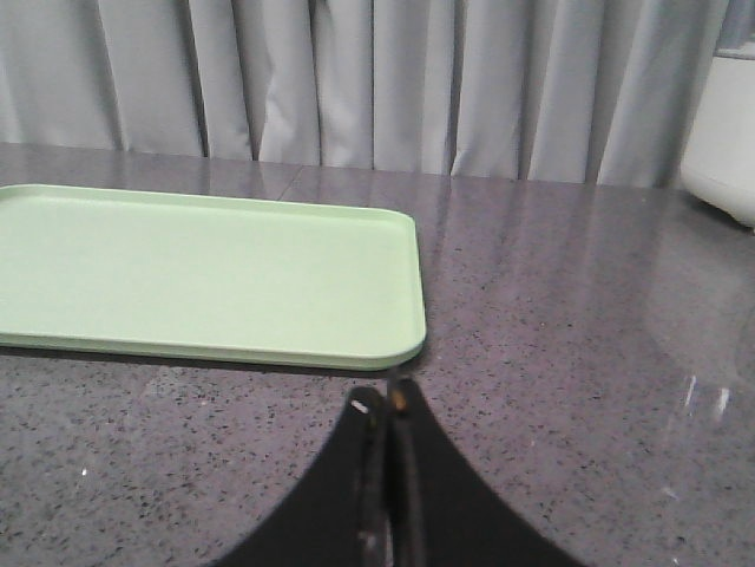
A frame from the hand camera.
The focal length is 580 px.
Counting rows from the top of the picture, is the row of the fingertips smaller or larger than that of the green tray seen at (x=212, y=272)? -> Larger.
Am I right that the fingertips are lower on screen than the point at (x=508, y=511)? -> No.
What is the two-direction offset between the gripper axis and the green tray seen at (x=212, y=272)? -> Left: 0.118 m, down: 0.074 m.
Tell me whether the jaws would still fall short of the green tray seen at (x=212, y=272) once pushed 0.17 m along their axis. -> Yes.
